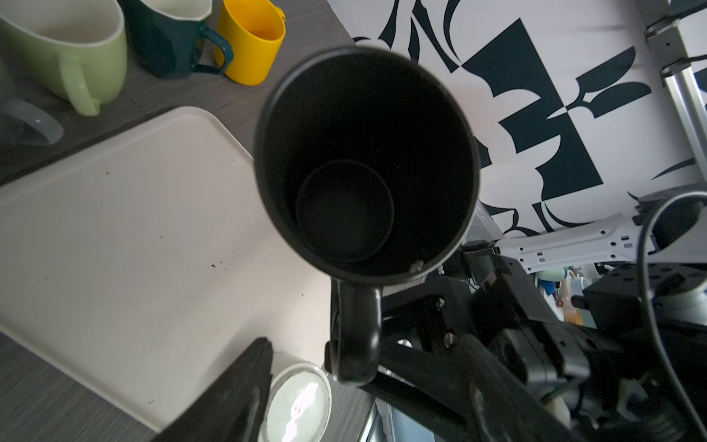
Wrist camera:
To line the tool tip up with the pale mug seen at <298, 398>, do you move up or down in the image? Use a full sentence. To face the pale mug seen at <298, 398> head-on, the arm should shift in its camera frame down.
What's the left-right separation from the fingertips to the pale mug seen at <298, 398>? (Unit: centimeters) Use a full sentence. Measured left/right from the fingertips, the pale mug seen at <298, 398> sits 6.4 cm to the left.
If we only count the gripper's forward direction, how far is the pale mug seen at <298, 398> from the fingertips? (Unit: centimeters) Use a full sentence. The approach-axis offset between the TCP and the pale mug seen at <298, 398> is 8.5 cm.
